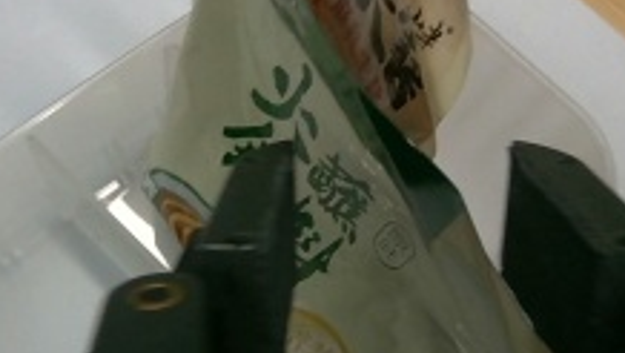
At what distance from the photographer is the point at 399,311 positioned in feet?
0.465

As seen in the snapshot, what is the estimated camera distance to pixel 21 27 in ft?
0.863

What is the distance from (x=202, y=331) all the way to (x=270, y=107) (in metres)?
0.092

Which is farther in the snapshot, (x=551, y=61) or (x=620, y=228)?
(x=551, y=61)

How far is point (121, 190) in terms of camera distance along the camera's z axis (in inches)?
9.57

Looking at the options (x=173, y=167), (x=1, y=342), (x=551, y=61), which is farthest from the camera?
(x=551, y=61)

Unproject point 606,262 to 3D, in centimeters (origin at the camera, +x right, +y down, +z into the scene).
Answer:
(3.3, 1.0, 6.9)

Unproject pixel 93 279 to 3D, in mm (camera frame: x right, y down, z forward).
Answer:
(-79, 37, 230)

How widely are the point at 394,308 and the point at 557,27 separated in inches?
8.91

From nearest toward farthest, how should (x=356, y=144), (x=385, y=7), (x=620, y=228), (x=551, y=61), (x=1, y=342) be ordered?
1. (x=620, y=228)
2. (x=356, y=144)
3. (x=385, y=7)
4. (x=1, y=342)
5. (x=551, y=61)

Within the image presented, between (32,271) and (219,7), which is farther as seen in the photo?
(32,271)

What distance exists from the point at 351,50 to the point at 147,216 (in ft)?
0.362

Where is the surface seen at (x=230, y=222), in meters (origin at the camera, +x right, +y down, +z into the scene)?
(-0.010, 0.006, 0.081)

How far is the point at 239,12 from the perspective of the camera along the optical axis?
148mm

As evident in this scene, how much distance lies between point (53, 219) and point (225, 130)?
0.103m

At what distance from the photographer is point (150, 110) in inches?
9.49

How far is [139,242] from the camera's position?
0.238m

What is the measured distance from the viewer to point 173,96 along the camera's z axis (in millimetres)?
176

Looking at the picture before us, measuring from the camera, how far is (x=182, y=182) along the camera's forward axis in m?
0.188

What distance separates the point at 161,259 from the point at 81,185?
42 millimetres

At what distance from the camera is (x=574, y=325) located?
3.01 inches

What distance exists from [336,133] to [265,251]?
0.064 m
